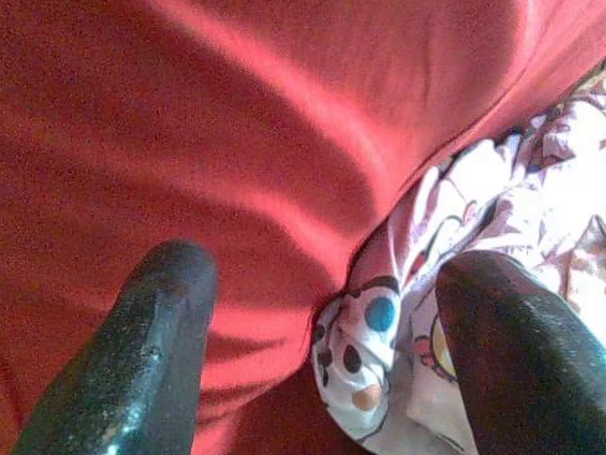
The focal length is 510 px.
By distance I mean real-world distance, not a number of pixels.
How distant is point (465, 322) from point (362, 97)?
3.66 inches

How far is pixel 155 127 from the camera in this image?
0.399 feet

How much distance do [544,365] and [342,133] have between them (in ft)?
0.369

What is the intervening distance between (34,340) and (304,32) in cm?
13.4

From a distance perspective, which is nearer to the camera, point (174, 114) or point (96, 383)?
point (96, 383)

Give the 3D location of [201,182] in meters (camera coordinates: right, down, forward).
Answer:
(-0.029, -0.013, 0.142)

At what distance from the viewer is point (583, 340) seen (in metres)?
0.067

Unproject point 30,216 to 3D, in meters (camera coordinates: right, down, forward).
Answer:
(-0.071, -0.003, 0.129)

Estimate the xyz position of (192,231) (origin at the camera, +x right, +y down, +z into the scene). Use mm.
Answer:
(-35, 1, 156)

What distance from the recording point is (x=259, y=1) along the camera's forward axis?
113mm

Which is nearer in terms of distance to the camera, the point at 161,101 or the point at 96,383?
the point at 96,383

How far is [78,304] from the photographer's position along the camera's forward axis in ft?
0.518

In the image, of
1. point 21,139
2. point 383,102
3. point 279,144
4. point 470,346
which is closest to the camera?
point 470,346

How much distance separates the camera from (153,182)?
0.439 ft

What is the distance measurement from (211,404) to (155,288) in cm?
24.3

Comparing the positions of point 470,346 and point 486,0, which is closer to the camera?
point 470,346

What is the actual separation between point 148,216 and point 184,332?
0.076 m

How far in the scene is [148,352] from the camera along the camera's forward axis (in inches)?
2.52

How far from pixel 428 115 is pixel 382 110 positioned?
49mm

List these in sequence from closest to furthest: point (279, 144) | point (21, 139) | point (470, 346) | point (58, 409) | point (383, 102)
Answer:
point (58, 409) → point (470, 346) → point (21, 139) → point (279, 144) → point (383, 102)

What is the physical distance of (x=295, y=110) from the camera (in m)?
0.142

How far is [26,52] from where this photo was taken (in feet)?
0.324

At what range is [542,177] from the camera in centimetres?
52.7
